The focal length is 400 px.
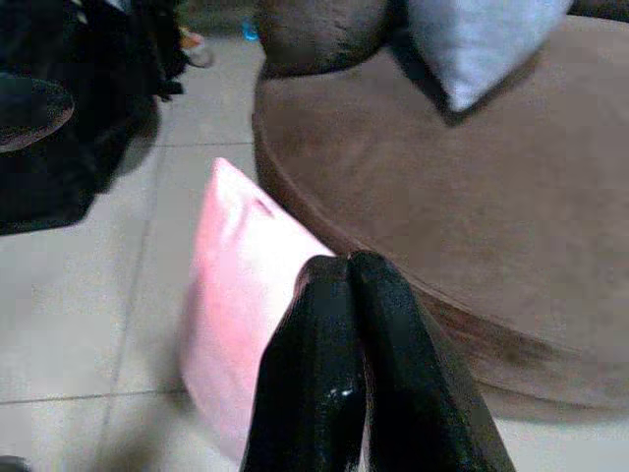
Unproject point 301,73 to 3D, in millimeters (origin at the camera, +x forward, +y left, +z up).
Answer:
(457, 16, 182)

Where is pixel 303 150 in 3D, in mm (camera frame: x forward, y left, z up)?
(394, 12, 80)

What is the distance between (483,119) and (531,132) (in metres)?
0.044

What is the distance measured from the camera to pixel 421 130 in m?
0.374

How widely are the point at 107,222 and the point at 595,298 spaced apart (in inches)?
31.41

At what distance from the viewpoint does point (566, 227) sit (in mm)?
317

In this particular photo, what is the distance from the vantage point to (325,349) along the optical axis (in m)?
0.062

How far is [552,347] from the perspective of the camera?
0.316 metres

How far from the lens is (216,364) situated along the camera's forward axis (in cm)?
37.8

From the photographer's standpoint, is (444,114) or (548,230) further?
(444,114)

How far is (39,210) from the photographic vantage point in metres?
0.757

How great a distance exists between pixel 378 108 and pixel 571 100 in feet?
0.627

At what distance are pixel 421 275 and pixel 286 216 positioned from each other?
5.32 inches

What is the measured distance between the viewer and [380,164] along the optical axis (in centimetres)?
36.2

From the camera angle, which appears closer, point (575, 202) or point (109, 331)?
point (575, 202)

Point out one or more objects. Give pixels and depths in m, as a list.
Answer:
- sofa (472, 216): 0.328 m
- pillow (236, 294): 0.353 m

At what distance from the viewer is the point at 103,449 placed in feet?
1.817

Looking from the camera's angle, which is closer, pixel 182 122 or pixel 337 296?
pixel 337 296
